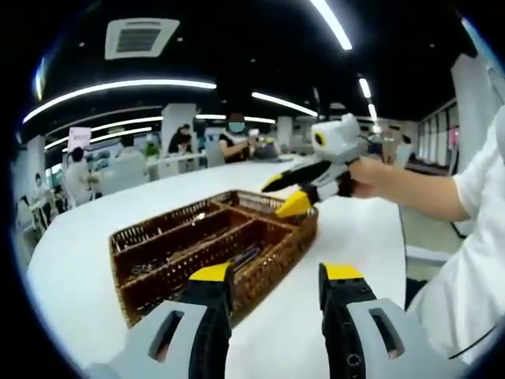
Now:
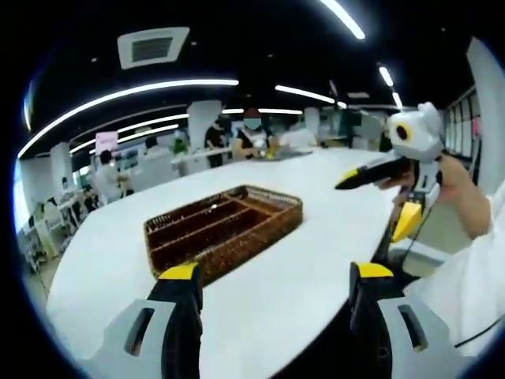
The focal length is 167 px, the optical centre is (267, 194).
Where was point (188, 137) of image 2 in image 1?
[160, 141]
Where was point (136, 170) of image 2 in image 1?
[107, 172]
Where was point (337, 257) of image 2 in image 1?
[372, 272]
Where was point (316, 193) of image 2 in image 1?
hidden
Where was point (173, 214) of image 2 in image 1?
[148, 225]
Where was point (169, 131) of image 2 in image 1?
[141, 133]
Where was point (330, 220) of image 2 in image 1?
[345, 231]
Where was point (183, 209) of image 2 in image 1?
[160, 219]
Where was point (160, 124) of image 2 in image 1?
[134, 125]
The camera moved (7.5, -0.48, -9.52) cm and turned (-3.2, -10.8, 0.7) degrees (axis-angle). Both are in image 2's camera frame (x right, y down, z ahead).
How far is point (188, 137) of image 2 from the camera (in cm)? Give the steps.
Match in image 1: (160, 141)
Lens distortion: too large to triangulate
Depth ≈ 394.0 cm
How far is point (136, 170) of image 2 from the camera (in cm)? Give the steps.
Match in image 1: (107, 172)
Lens distortion: too large to triangulate
Depth ≈ 141.7 cm
